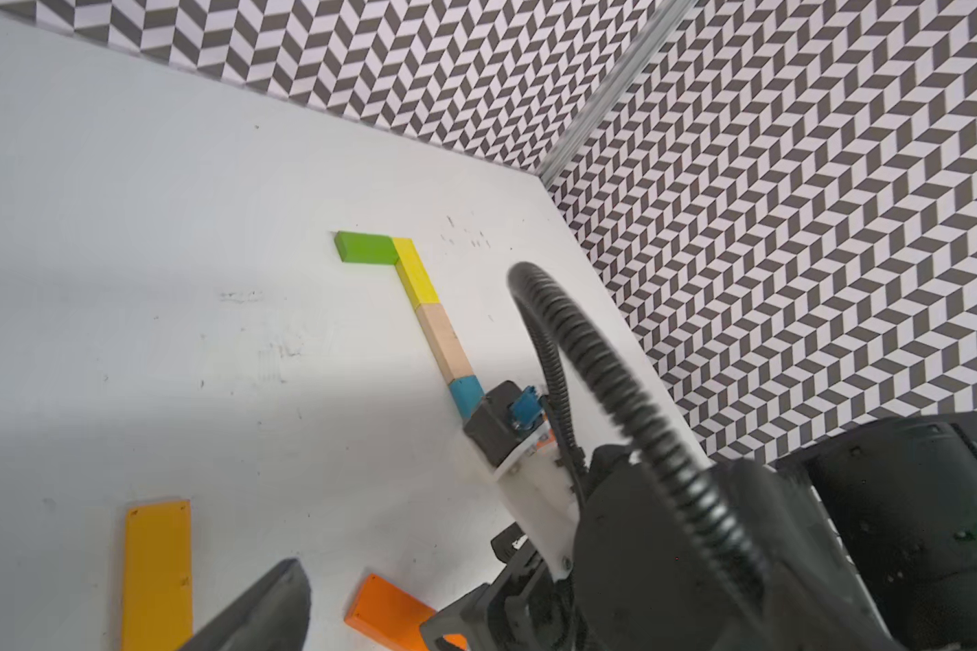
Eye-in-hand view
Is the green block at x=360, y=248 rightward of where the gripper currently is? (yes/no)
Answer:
No
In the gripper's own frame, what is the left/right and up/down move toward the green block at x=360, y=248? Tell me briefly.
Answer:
Go 16.3 centimeters left and 8.3 centimeters down.
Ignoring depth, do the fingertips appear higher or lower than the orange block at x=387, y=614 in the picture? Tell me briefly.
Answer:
In the picture, the fingertips appear higher than the orange block at x=387, y=614.
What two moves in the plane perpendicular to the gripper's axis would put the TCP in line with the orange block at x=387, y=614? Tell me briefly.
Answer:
You'd move 8.6 centimeters left and 23.0 centimeters down.
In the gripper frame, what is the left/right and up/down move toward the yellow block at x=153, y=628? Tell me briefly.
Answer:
You'd move 19.0 centimeters left and 16.3 centimeters down.
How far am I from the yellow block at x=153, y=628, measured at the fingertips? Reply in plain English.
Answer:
Distance from the fingertips to the yellow block at x=153, y=628: 26.4 centimeters.
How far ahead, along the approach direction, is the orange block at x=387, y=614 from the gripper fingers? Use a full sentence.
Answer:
Along the tool axis, the orange block at x=387, y=614 sits beyond the tool tip by 13.1 centimeters.
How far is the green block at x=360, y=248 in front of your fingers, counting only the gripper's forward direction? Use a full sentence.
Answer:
Along where the gripper points, the separation between its tips and the green block at x=360, y=248 is 40.5 centimeters.
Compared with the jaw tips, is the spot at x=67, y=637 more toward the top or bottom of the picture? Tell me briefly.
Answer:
The spot at x=67, y=637 is closer to the bottom edge than the jaw tips.
